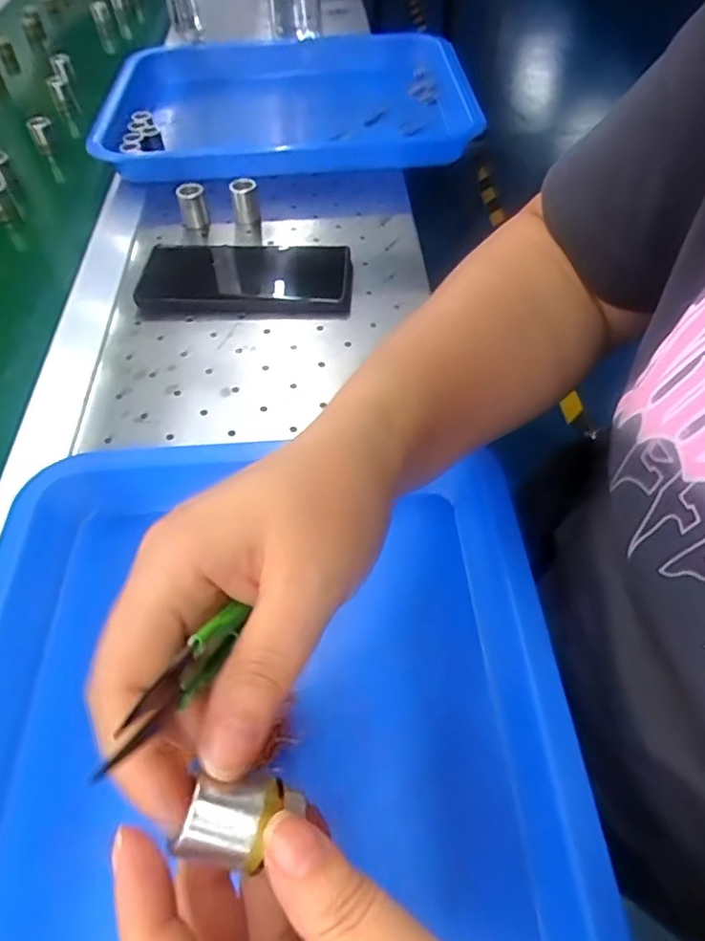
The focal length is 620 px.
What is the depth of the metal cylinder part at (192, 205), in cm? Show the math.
Edges: (188, 182), (197, 233)
Actual size across the line of sight ≈ 4.5 cm
Size in pixels = √((197 - 188)² + (233 - 182)²) = 52 px
Depth = focal length · actual size / size in pixels = 620 · 4.5 / 52 = 53.7 cm
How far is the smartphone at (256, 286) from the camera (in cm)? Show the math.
Edges: (137, 282), (351, 282)
Actual size across the line of sight ≈ 17.0 cm
Size in pixels = 351 - 137 = 214 px
Depth = focal length · actual size / size in pixels = 620 · 17.0 / 214 = 49.3 cm
